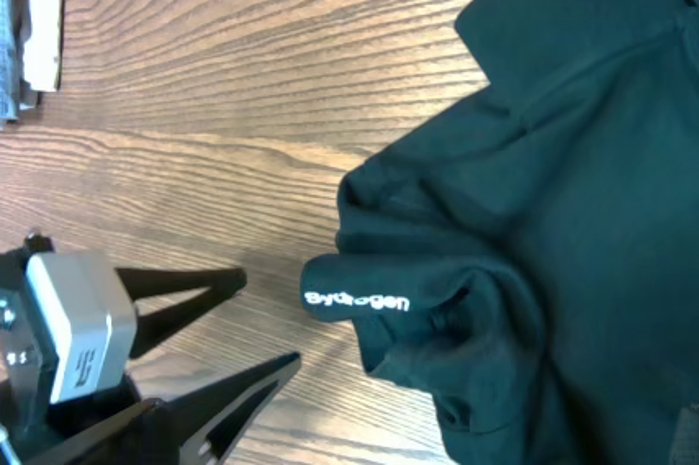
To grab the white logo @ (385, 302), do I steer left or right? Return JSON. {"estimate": "left"}
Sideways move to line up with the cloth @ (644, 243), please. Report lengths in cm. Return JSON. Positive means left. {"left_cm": -9.6}
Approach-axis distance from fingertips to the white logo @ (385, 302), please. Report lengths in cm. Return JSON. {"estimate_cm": 14.6}
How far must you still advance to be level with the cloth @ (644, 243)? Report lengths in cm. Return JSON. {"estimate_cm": 14.2}
